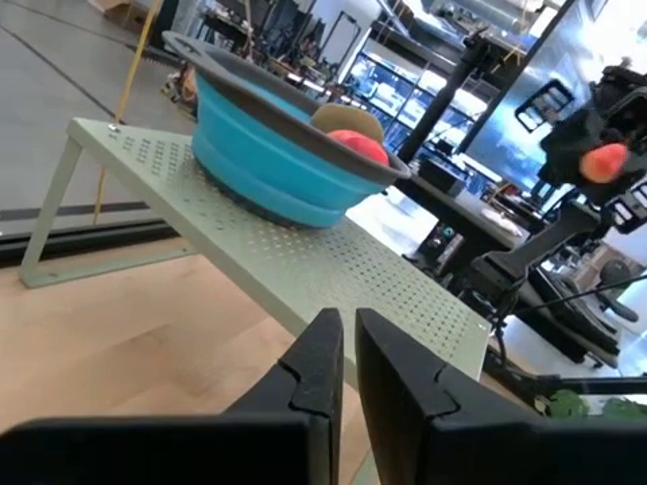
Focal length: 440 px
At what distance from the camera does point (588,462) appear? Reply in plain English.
The camera is 3.7 cm from point (588,462).

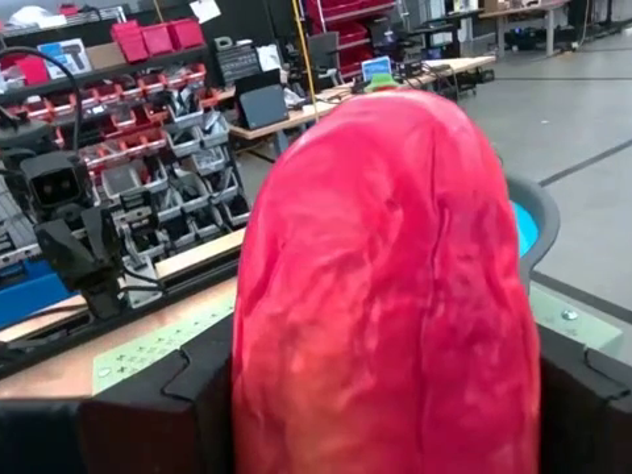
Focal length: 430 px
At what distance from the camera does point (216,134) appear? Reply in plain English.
The camera is 228.7 cm from point (216,134).

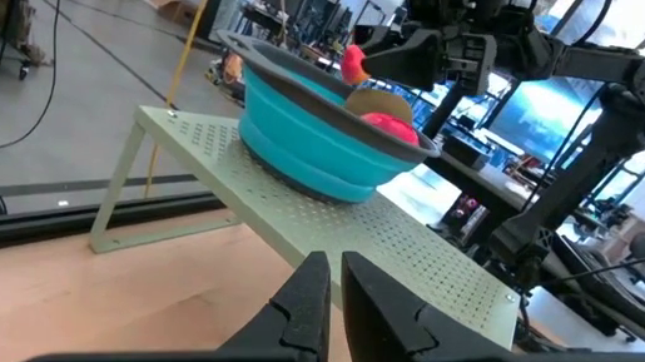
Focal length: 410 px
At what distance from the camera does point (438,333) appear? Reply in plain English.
The camera is 6.4 cm from point (438,333).

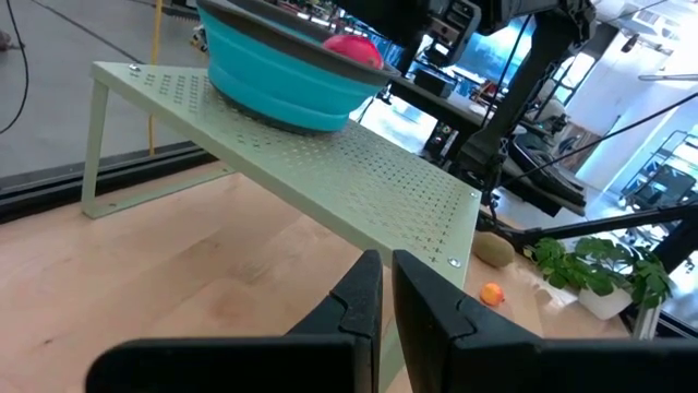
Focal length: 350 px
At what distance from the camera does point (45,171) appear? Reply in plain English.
The camera is 157.3 cm from point (45,171).

